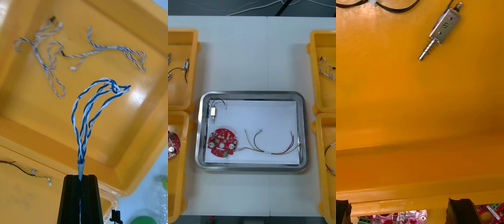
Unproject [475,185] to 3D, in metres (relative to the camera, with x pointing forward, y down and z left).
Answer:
(0.199, 0.064, -0.048)

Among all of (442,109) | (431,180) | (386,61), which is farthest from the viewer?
(442,109)

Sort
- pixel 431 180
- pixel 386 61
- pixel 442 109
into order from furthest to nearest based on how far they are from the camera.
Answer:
pixel 442 109
pixel 386 61
pixel 431 180

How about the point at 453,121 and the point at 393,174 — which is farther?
the point at 453,121

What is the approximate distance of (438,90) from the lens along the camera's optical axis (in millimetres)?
230

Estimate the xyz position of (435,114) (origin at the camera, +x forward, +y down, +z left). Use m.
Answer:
(0.240, 0.003, -0.016)

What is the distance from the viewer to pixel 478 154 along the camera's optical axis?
0.224 meters

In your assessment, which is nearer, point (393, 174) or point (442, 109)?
point (393, 174)

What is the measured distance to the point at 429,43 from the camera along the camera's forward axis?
20.2 centimetres

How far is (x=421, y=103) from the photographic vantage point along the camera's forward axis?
23.5 cm

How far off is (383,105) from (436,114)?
58 mm

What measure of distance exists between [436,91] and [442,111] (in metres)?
0.024

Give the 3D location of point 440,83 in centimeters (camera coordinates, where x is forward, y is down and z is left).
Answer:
(22.8, -3.0, -2.0)

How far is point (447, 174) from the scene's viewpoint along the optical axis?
201 mm

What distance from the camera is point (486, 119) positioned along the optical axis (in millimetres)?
246

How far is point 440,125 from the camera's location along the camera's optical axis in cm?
24.5

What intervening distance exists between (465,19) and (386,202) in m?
0.185

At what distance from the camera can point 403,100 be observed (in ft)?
0.760

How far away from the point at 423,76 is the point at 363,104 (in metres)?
0.070

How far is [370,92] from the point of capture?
22.6 centimetres

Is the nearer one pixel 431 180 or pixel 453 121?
pixel 431 180

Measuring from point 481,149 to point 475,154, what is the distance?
0.010 meters

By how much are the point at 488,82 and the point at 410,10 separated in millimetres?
106
